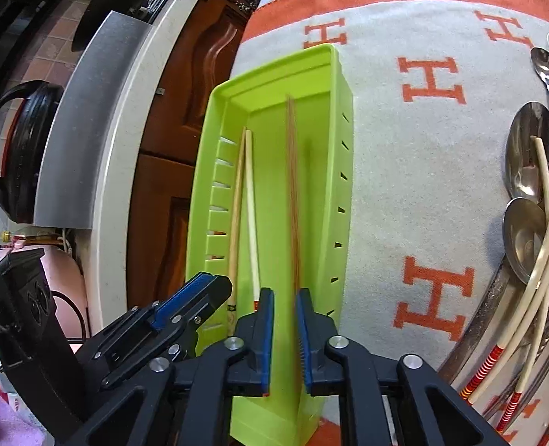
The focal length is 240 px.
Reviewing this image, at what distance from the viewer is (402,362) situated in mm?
61

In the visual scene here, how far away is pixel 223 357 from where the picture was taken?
0.069 m

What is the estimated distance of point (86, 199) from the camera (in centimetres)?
24.6

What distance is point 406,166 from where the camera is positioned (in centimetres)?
13.3

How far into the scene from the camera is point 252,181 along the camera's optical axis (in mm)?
205

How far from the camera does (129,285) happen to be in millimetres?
270

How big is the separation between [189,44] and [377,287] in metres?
0.423

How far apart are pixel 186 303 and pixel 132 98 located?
0.845 ft

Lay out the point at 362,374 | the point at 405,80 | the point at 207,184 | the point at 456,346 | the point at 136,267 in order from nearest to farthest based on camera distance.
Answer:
the point at 362,374 < the point at 456,346 < the point at 405,80 < the point at 207,184 < the point at 136,267

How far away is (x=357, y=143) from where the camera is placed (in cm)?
15.5

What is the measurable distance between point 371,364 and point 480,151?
0.136 meters

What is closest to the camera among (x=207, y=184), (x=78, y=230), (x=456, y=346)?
(x=456, y=346)

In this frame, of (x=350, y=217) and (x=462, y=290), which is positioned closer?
(x=462, y=290)

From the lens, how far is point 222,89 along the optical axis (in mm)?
186

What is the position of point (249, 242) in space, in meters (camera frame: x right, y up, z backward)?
(-0.021, -0.016, -0.199)

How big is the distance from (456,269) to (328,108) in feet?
0.473

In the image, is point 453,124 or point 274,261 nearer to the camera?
point 453,124

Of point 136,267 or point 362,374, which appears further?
point 136,267

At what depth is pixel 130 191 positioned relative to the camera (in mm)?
250

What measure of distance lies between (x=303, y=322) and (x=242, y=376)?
0.038m

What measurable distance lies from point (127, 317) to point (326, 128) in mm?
210

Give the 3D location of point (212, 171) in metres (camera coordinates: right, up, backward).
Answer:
(-0.052, 0.043, -0.195)

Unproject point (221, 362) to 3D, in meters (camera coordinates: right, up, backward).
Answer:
(-0.017, -0.044, -0.067)
